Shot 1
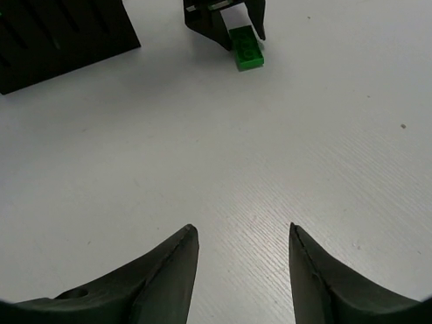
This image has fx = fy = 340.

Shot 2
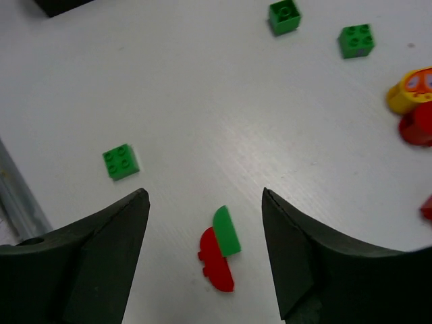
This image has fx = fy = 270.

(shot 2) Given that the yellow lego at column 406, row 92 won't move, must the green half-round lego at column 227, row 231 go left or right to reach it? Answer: Right.
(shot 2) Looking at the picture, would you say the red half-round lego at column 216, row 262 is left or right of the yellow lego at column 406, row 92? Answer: Left.
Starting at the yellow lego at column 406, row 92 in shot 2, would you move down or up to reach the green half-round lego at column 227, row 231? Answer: Down.
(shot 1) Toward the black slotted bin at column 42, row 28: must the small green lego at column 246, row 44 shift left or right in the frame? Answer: Left.
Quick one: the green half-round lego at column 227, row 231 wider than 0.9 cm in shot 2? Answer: Yep.
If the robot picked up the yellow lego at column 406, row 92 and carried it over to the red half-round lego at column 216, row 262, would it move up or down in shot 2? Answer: Down.
